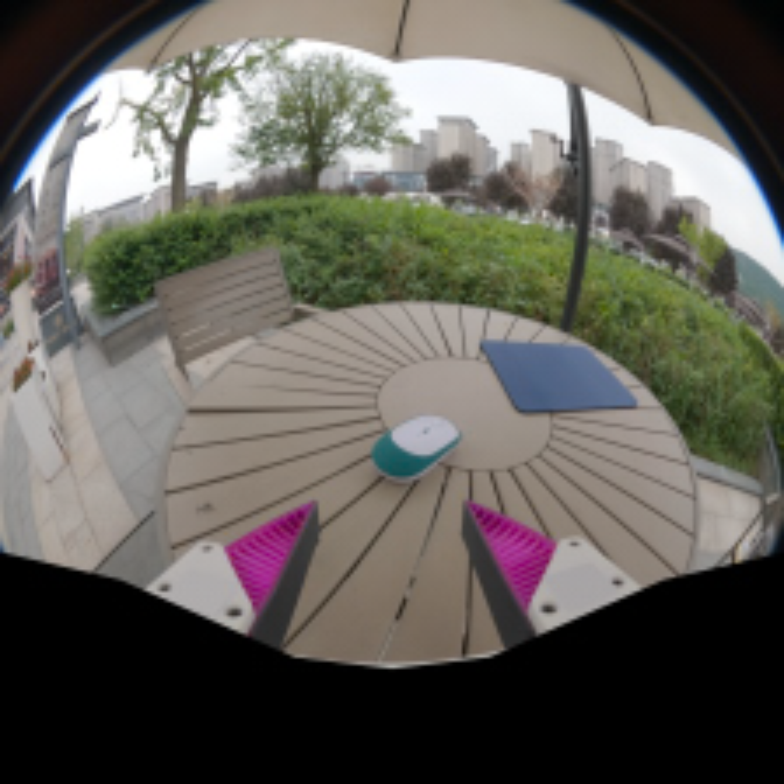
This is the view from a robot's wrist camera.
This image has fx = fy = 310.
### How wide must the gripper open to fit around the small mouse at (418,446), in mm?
About 49 mm

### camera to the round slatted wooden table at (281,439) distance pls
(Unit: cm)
About 33 cm

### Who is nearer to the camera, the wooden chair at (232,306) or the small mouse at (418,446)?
The small mouse

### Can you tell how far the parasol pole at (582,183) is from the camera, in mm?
About 632 mm

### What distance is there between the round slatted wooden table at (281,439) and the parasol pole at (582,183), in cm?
About 104 cm

